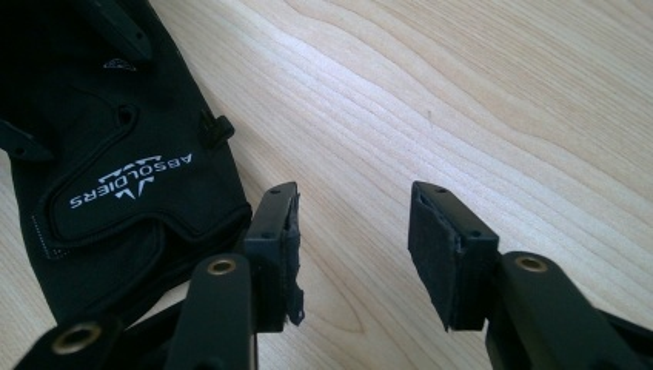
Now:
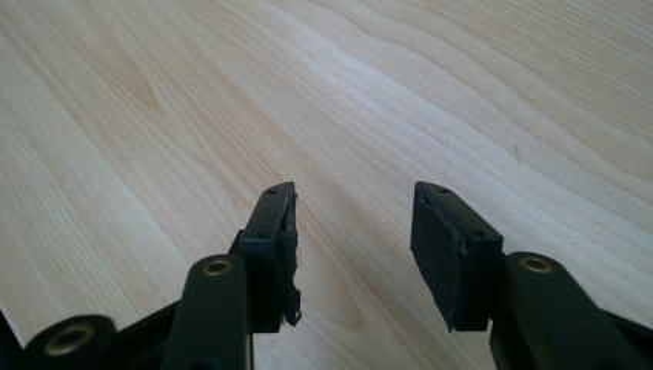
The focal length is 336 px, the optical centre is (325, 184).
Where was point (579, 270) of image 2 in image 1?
[479, 212]
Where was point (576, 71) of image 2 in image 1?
[479, 47]
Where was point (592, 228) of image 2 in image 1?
[489, 177]
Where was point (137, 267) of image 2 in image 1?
hidden
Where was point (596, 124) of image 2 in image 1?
[494, 91]
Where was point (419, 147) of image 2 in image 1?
[346, 113]
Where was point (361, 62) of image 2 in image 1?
[295, 39]
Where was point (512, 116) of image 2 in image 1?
[426, 85]
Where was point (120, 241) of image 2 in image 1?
hidden
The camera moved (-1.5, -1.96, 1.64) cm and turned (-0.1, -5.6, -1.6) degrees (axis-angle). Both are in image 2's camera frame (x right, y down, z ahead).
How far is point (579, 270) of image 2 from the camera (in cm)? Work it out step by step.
Match in image 1: (479, 212)
Lens distortion: small
Corrected for the turn = (479, 212) rotated by (0.1, 5.6, 1.6) degrees = (520, 218)
Parallax in x = 520 - 579 = -59 px
Pixels from centre = 520 - 325 = 195 px
Depth = (focal length * move right - pixels from centre * move ahead) / parallax = (336 * (-1.5) - 195 * 1.64) / (-59) = (-504 - 319.8) / (-59) = -823.8 / (-59) = 14.0 cm
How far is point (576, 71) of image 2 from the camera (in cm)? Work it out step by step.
Match in image 1: (479, 47)
Lens distortion: small
Corrected for the turn = (479, 47) rotated by (0.1, 5.6, 1.6) degrees = (525, 44)
Parallax in x = 525 - 576 = -51 px
Pixels from centre = 525 - 325 = 200 px
Depth = (focal length * move right - pixels from centre * move ahead) / parallax = (336 * (-1.5) - 200 * 1.64) / (-51) = (-504 - 328) / (-51) = -832 / (-51) = 16.3 cm
